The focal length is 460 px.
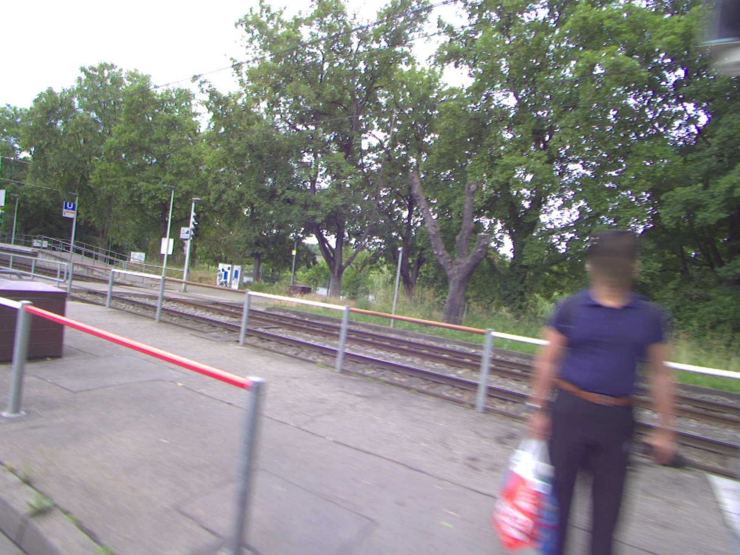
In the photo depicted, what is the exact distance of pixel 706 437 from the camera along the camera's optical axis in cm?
598

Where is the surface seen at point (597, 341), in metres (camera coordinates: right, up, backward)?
(1.09, -0.29, -2.20)

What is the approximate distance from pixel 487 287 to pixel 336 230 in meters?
7.38

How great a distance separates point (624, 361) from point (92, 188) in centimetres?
3498

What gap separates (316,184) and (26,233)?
42.2 metres

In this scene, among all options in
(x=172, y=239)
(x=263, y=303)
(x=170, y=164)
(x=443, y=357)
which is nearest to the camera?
(x=443, y=357)

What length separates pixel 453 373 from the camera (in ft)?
29.7

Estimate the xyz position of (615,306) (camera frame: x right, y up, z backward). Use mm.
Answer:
(1193, -137, -2247)

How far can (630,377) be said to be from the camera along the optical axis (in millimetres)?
2131

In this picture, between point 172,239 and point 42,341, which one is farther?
point 172,239

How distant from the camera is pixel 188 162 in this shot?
28.0 metres

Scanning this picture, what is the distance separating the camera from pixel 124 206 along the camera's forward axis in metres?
29.2

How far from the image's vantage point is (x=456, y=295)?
46.1 ft

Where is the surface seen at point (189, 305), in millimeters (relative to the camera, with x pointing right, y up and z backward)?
(-6381, -943, -15965)

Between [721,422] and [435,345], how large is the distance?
6.59 meters

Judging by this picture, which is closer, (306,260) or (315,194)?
(315,194)

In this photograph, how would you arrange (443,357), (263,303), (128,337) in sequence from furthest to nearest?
1. (263,303)
2. (443,357)
3. (128,337)

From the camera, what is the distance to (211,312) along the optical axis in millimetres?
15164

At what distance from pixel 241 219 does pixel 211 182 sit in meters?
5.26

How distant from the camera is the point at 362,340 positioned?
13.1 m

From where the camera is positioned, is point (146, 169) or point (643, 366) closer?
point (643, 366)

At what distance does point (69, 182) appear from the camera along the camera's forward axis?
115 ft

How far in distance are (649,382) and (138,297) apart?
1699cm
